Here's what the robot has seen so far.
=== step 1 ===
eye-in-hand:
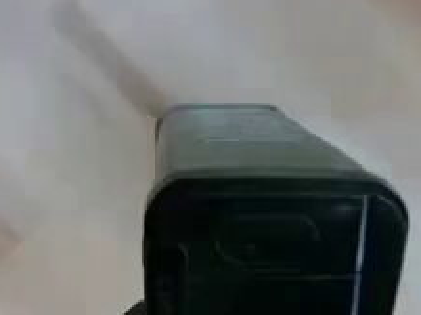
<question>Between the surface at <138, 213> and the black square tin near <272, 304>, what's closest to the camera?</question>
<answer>black square tin near <272, 304></answer>
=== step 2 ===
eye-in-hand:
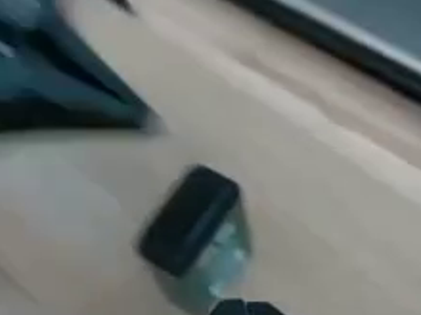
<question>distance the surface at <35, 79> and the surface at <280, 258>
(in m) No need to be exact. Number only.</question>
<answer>0.19</answer>
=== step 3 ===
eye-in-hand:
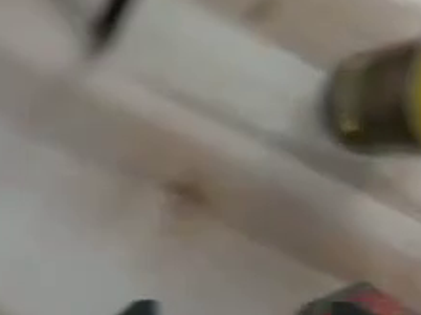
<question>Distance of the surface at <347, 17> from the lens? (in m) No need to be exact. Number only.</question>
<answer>0.30</answer>
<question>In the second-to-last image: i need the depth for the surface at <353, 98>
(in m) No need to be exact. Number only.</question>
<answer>0.60</answer>
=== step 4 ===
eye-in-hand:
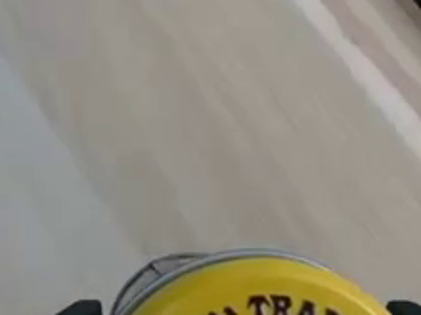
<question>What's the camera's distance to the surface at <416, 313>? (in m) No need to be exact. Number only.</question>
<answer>0.10</answer>
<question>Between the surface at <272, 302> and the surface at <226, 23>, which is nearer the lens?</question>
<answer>surface at <272, 302></answer>
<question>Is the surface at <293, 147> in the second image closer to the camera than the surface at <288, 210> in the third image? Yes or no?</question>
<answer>No.</answer>
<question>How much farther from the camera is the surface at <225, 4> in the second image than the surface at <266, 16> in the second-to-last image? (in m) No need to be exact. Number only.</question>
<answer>0.38</answer>
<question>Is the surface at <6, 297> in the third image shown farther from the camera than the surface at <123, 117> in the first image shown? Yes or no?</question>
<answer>Yes.</answer>
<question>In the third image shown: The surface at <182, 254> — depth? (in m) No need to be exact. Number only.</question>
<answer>0.30</answer>
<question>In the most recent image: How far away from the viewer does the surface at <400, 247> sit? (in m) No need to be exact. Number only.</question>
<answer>0.25</answer>
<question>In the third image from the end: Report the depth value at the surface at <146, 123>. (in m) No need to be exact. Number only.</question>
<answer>0.29</answer>
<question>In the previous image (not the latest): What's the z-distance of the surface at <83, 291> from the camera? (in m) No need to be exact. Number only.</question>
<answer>0.29</answer>
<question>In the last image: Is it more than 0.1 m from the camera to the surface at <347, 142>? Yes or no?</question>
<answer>Yes.</answer>
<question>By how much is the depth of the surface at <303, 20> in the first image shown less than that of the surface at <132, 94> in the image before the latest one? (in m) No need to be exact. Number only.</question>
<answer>0.07</answer>
